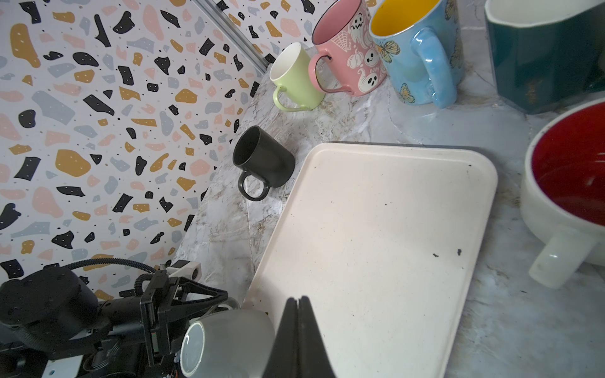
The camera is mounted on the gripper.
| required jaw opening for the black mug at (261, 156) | 11.6 centimetres |
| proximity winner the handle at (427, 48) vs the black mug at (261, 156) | the handle |
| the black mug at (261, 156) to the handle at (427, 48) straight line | 26.6 centimetres |
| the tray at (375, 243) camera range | 26.6 centimetres |
